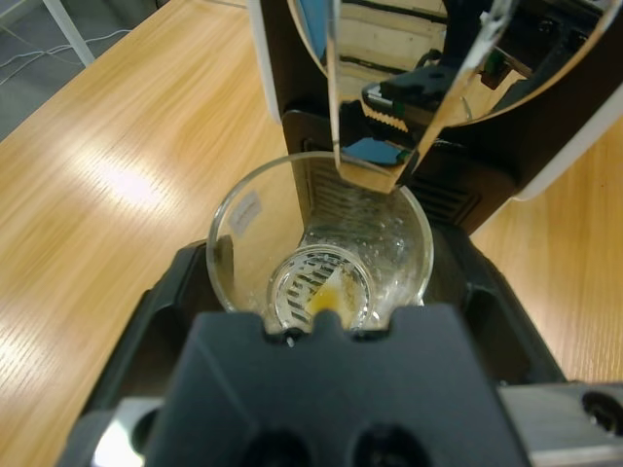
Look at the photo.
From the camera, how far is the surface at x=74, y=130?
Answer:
27 centimeters
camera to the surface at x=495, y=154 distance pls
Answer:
9 centimeters
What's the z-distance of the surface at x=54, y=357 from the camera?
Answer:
18 centimeters
